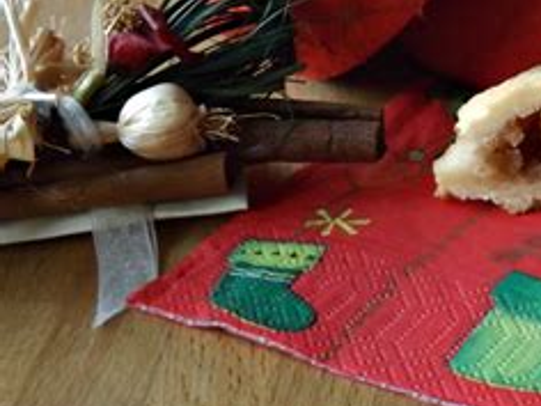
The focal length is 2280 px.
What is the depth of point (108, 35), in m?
0.649
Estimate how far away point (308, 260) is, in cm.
63.6
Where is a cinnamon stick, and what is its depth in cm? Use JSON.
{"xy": [303, 108], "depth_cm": 67.3}
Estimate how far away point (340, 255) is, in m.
0.638
